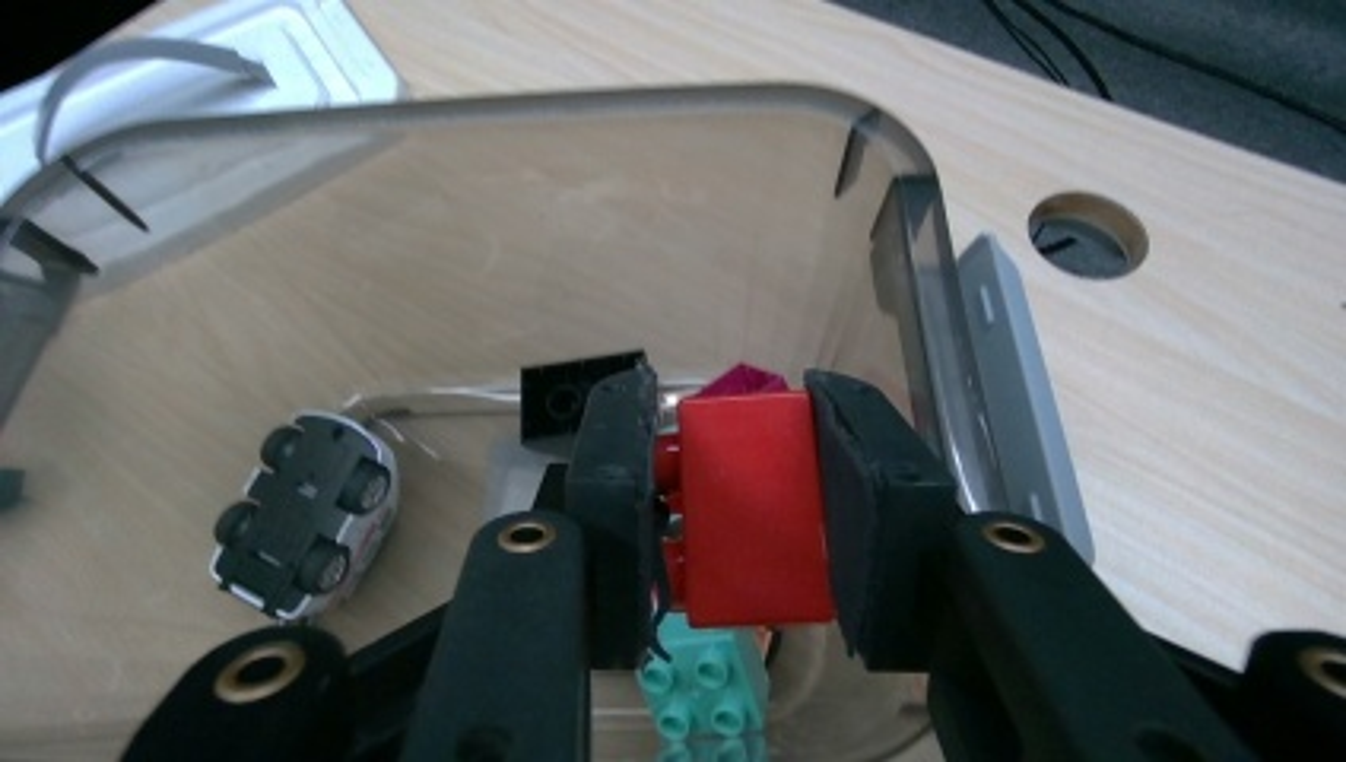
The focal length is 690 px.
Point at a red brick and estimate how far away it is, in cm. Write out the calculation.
Pixel: (757, 506)
Endpoints: (732, 395), (753, 623)
Span in the image = √((753 − 732)² + (623 − 395)²) = 229 px
Real span ≈ 3.2 cm
Distance = focal length × real span ÷ span in the image = 690 × 3.2 ÷ 229 = 9.6 cm
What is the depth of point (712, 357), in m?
0.287
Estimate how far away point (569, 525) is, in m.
0.075
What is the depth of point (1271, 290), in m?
0.282
